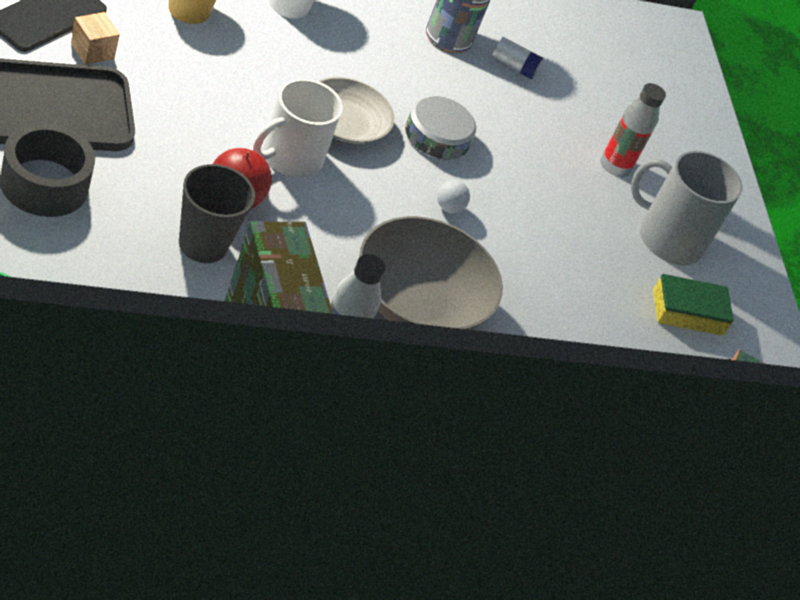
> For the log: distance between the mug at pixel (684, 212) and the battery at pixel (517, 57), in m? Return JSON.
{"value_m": 0.34}
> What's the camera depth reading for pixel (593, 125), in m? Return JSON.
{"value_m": 2.24}
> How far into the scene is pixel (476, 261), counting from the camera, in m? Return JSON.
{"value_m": 1.96}
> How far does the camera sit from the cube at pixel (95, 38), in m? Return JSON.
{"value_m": 2.01}
